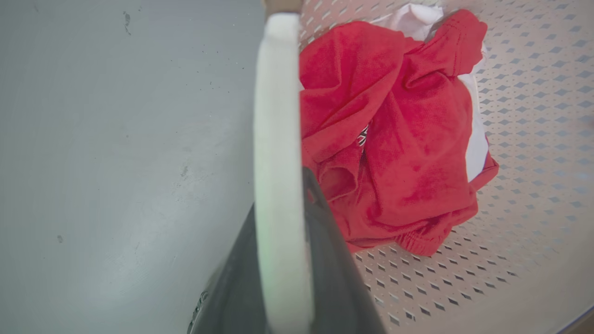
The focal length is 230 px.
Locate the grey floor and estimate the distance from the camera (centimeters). (116, 162), 41.9 centimeters
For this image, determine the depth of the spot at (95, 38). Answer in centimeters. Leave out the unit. 40.2
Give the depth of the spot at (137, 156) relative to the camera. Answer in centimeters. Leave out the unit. 42.7
